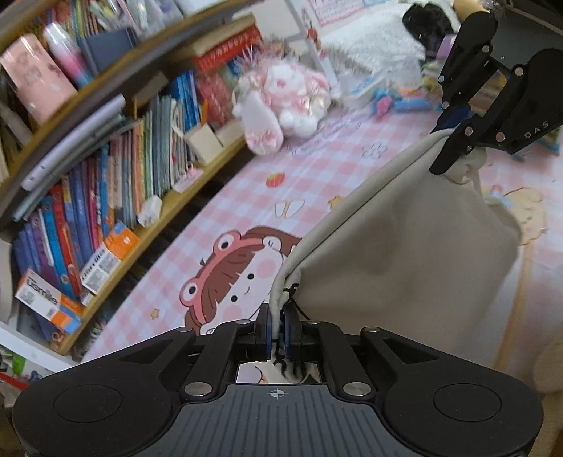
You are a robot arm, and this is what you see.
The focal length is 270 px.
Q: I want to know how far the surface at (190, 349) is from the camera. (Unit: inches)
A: I'd estimate 3.2 in.
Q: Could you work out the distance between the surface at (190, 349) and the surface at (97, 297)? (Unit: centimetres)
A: Just about 48.6 cm.
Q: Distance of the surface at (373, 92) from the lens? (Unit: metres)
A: Looks like 0.519 m.
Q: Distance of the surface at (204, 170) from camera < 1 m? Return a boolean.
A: True
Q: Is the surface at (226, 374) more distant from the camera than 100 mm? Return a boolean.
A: False
